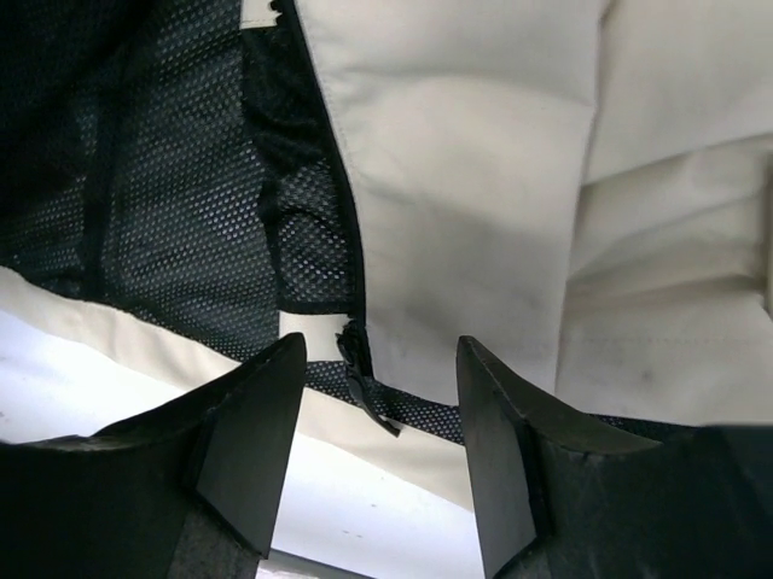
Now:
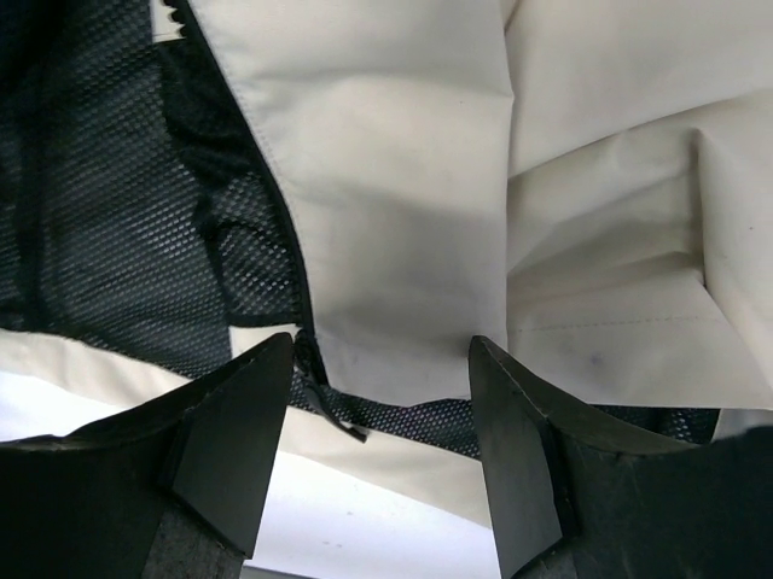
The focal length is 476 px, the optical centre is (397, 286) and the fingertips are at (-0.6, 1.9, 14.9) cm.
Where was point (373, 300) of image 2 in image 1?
[428, 297]
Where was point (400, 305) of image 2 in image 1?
[453, 305]
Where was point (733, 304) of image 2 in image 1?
out of view
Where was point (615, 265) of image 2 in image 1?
[674, 283]
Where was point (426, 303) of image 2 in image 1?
[480, 304]
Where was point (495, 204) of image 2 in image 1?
[562, 212]
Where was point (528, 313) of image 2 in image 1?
[581, 323]
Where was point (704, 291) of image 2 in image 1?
[765, 315]
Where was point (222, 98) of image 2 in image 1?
[305, 87]
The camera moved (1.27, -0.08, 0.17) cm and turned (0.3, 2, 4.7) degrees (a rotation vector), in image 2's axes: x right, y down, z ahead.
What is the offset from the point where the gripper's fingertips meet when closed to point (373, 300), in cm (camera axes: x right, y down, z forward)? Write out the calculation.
Same point in image 1: (428, 297)
Lens distortion: small
Without the rotation = (428, 297) rotated by (-0.3, -2, -4.7) degrees = (412, 298)
Parallax in x = 412 - 373 = 39 px
Pixels from centre = 412 - 397 = 15 px
Depth = (focal length × move right - pixels from centre × move ahead) / parallax = (476 × 1.27 - 15 × 0.17) / 39 = (604.52 - 2.55) / 39 = 601.97 / 39 = 15.4 cm
Right of the camera = (x - centre x) × depth / focal length = (373 - 397) × 15.4 / 476 = -0.8 cm
Down from the camera = (y - centre y) × depth / focal length = (300 - 286) × 15.4 / 476 = 0.5 cm
From the fingertips = (right, down, depth) - fingertips = (-0.8, 0.5, 15.4) - (-0.6, 1.9, 14.9) = (-0.2, -1.4, 0.5) cm
Between the fingers? maybe
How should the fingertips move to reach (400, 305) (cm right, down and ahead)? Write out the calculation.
Same point in image 1: (453, 305)
Lens distortion: small
Without the rotation = (453, 305) rotated by (-0.3, -2, -4.7) degrees = (438, 303)
Parallax in x = 438 - 400 = 38 px
Pixels from centre = 438 - 397 = 41 px
Depth = (focal length × move right - pixels from centre × move ahead) / parallax = (476 × 1.27 - 41 × 0.17) / 38 = (604.52 - 6.97) / 38 = 597.55 / 38 = 15.7 cm
Right of the camera = (x - centre x) × depth / focal length = (400 - 397) × 15.7 / 476 = 0.1 cm
Down from the camera = (y - centre y) × depth / focal length = (305 - 286) × 15.7 / 476 = 0.6 cm
From the fingertips = (right, down, depth) - fingertips = (0.1, 0.6, 15.7) - (-0.6, 1.9, 14.9) = (0.7, -1.3, 0.8) cm
Between the fingers? maybe
